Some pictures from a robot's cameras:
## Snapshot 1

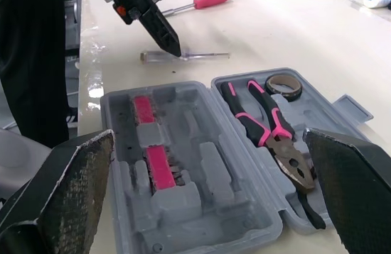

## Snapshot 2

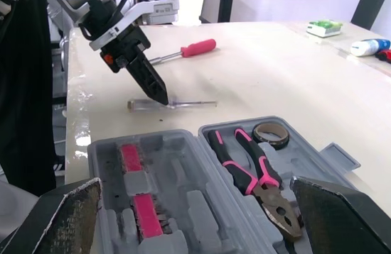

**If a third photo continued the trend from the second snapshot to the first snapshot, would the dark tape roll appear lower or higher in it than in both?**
higher

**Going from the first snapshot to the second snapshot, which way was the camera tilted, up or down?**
up

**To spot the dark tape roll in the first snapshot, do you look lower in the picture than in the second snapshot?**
no

